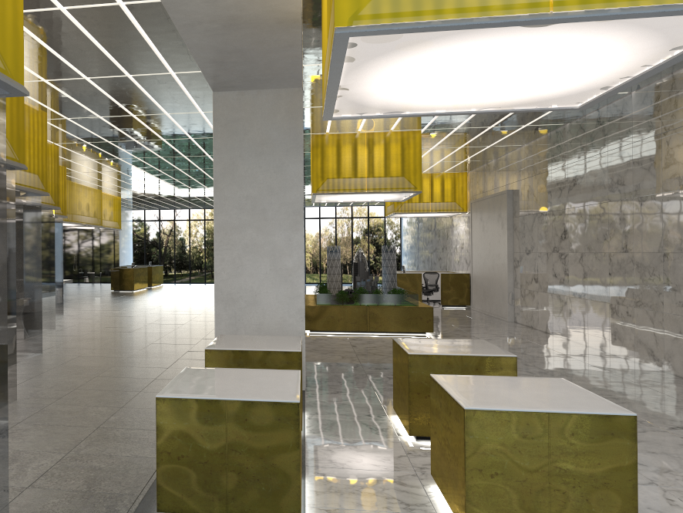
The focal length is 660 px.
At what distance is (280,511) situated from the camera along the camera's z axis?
19.0 feet

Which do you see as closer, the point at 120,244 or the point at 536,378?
the point at 536,378

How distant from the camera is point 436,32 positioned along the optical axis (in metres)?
5.46

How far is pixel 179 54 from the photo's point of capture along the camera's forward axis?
11.1m

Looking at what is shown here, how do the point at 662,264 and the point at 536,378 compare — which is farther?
the point at 662,264

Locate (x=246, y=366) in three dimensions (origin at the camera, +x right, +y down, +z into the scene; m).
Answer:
(-1.26, 1.46, 8.74)

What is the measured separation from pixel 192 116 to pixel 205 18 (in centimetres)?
853

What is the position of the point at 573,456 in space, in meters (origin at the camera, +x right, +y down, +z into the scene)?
(1.78, 1.60, 5.92)

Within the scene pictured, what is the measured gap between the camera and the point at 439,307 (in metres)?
30.7

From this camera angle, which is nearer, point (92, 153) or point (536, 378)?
point (536, 378)

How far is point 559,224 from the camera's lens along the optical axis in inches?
815

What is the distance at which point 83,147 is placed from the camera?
20113 mm

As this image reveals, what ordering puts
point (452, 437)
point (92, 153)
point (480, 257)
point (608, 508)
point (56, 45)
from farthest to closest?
point (480, 257) > point (92, 153) > point (56, 45) > point (452, 437) > point (608, 508)

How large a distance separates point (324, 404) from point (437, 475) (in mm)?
3973

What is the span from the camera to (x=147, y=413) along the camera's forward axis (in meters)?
9.60

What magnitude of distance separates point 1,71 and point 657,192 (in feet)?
45.2

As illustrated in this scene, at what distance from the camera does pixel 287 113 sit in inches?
465

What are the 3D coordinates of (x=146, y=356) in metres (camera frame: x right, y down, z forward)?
(-4.52, 2.36, 14.97)

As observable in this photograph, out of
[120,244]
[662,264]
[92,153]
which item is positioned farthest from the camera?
[120,244]

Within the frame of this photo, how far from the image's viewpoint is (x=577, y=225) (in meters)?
19.5

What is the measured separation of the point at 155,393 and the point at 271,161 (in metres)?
4.59

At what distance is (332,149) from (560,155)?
6.27m

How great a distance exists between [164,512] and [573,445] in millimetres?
3459
